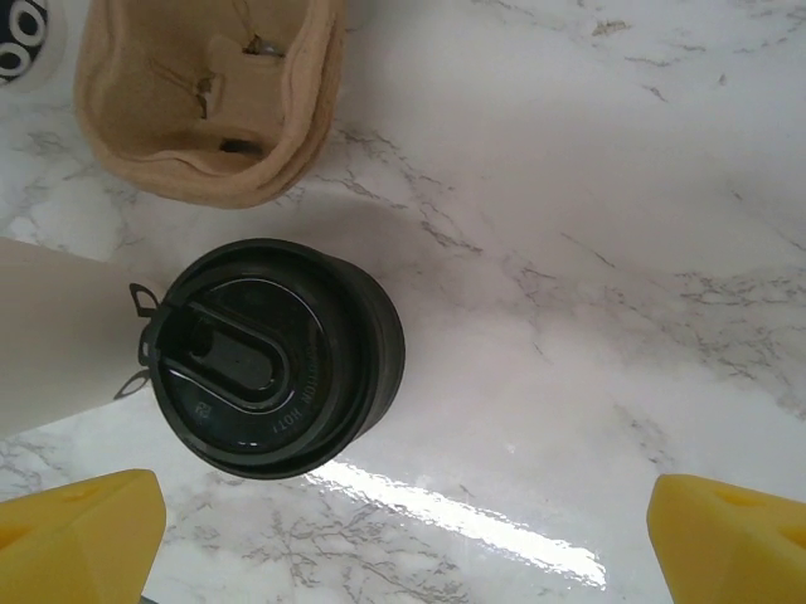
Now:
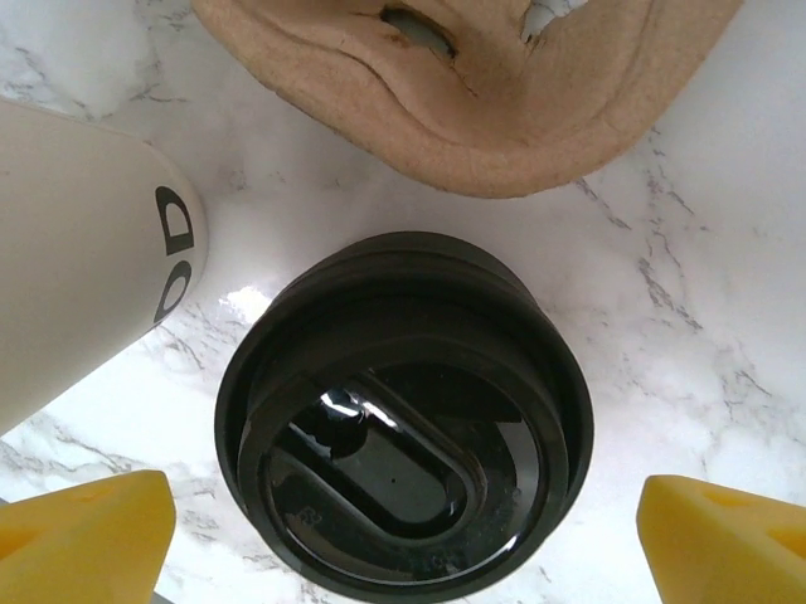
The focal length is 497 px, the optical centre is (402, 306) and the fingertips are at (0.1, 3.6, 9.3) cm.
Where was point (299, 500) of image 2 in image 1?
[193, 398]
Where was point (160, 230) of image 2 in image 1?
[133, 304]
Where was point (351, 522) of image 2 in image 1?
[226, 403]
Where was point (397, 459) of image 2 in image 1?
[235, 347]
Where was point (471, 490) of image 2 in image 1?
[283, 353]
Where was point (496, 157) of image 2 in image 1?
[243, 173]
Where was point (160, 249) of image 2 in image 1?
[132, 311]
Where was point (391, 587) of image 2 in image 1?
[268, 449]
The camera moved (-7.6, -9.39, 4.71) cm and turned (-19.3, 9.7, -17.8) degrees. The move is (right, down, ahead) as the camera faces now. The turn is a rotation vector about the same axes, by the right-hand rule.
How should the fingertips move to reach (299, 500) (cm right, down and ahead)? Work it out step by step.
In image 1: (193, 398)
Lens distortion: small
With the camera's turn undone = (193, 398) rotated by (19.3, -9.7, 17.8) degrees = (88, 141)
Disparity in y = 141 - 500 = -359 px
Pixels from centre = 141 - 306 = -165 px
Depth = (focal length × move down - pixels from centre × move ahead) / disparity = (497 × (-9.39) - (-165) × 4.71) / (-359) = (-4666.83 - (-777.15)) / (-359) = -3889.68 / (-359) = 10.8 cm
Right of the camera = (x - centre x) × depth / focal length = (299 - 402) × 10.8 / 497 = -2.2 cm
Down from the camera = (y - centre y) × depth / focal length = (500 - 306) × 10.8 / 497 = 4.2 cm
Offset = (right, down, depth) - fingertips = (-2.2, 4.2, 10.8) - (0.1, 3.6, 9.3) = (-2.3, 0.6, 1.5) cm
Between the fingers? maybe
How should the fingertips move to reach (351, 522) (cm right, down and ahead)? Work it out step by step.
In image 1: (226, 403)
Lens distortion: small
With the camera's turn undone = (226, 403) rotated by (19.3, -9.7, 17.8) degrees = (126, 159)
Disparity in y = 159 - 522 = -363 px
Pixels from centre = 159 - 306 = -147 px
Depth = (focal length × move down - pixels from centre × move ahead) / disparity = (497 × (-9.39) - (-147) × 4.71) / (-363) = (-4666.83 - (-692.37)) / (-363) = -3974.46 / (-363) = 10.9 cm
Right of the camera = (x - centre x) × depth / focal length = (351 - 402) × 10.9 / 497 = -1.1 cm
Down from the camera = (y - centre y) × depth / focal length = (522 - 306) × 10.9 / 497 = 4.7 cm
Offset = (right, down, depth) - fingertips = (-1.1, 4.7, 10.9) - (0.1, 3.6, 9.3) = (-1.2, 1.1, 1.6) cm
Between the fingers? no
